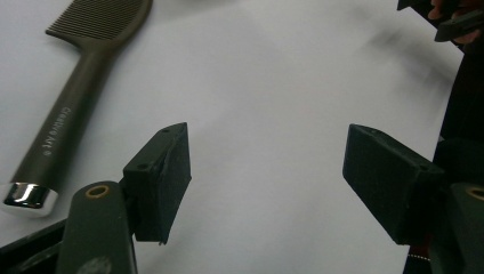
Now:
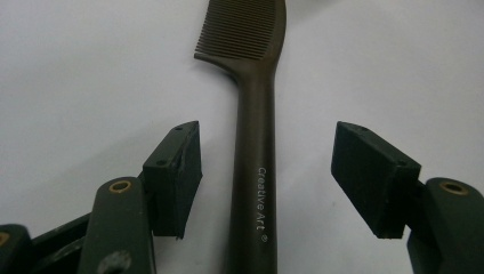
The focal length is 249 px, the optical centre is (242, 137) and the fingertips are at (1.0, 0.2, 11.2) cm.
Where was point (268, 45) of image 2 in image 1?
[122, 30]
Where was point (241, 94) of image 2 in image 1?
[80, 63]
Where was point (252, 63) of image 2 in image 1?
[99, 42]
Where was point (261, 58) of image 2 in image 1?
[110, 40]
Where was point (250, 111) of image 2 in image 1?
[79, 74]
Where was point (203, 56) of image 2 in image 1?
[55, 32]
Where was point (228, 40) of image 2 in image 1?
[84, 22]
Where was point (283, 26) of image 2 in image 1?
[142, 20]
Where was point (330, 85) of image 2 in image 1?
[181, 68]
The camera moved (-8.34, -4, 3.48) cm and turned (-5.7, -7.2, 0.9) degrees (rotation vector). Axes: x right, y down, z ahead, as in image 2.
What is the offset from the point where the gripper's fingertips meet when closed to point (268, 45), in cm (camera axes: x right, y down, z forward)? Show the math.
Same point in image 1: (122, 30)
Lens distortion: small
Without the rotation = (122, 30) rotated by (5.7, 7.2, -0.9) degrees = (152, 8)
Parallax in x = 152 - 268 = -116 px
Pixels from centre = 152 - 242 = -90 px
Depth = (focal length * move right - pixels from centre * move ahead) / parallax = (249 * (-8.34) - (-90) * 3.48) / (-116) = (-2076.66 - (-313.2)) / (-116) = -1763.46 / (-116) = 15.2 cm
Right of the camera = (x - centre x) * depth / focal length = (268 - 242) * 15.2 / 249 = 1.6 cm
Down from the camera = (y - centre y) * depth / focal length = (45 - 137) * 15.2 / 249 = -5.6 cm
Offset = (right, down, depth) - fingertips = (1.6, -5.6, 15.2) - (1.0, 0.2, 11.2) = (0.6, -5.8, 4.0) cm
If I closed now, would that point be between the fingertips? no
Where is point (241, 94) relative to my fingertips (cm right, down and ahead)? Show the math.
Same point in image 1: (80, 63)
Lens distortion: small
Without the rotation = (80, 63) rotated by (5.7, 7.2, -0.9) degrees = (116, 44)
Parallax in x = 116 - 241 = -125 px
Pixels from centre = 116 - 242 = -126 px
Depth = (focal length * move right - pixels from centre * move ahead) / parallax = (249 * (-8.34) - (-126) * 3.48) / (-125) = (-2076.66 - (-438.48)) / (-125) = -1638.18 / (-125) = 13.1 cm
Right of the camera = (x - centre x) * depth / focal length = (241 - 242) * 13.1 / 249 = -0.1 cm
Down from the camera = (y - centre y) * depth / focal length = (94 - 137) * 13.1 / 249 = -2.3 cm
Offset = (right, down, depth) - fingertips = (-0.1, -2.3, 13.1) - (1.0, 0.2, 11.2) = (-1.1, -2.5, 1.9) cm
If I closed now, would that point be between the fingertips? no
